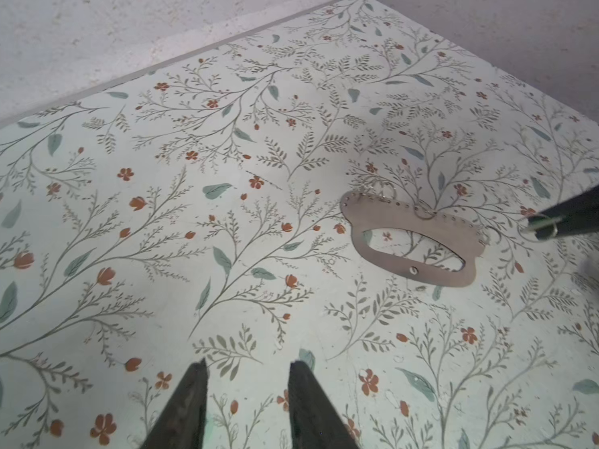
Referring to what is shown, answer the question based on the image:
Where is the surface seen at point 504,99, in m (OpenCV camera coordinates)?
(0.307, -0.180, 0.483)

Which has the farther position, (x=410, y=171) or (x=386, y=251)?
(x=410, y=171)

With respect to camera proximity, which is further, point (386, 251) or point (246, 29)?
point (246, 29)

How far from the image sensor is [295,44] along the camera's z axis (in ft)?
1.487

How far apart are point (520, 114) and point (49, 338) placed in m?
0.633

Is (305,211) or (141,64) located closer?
(305,211)

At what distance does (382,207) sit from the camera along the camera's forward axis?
0.321 meters

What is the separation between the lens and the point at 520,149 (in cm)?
42.6

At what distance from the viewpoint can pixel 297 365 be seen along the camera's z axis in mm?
93

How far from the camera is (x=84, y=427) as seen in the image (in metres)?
0.160

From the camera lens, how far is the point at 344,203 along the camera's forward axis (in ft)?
1.019

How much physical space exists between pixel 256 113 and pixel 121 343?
0.951 feet

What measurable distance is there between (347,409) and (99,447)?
0.175m

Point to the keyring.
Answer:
(388, 198)

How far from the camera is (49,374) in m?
0.167

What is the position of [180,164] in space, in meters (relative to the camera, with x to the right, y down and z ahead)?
(-0.135, -0.064, 0.284)

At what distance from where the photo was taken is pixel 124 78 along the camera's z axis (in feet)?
1.101

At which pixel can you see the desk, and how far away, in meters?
(94, 233), 0.222 meters

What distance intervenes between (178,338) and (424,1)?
731mm
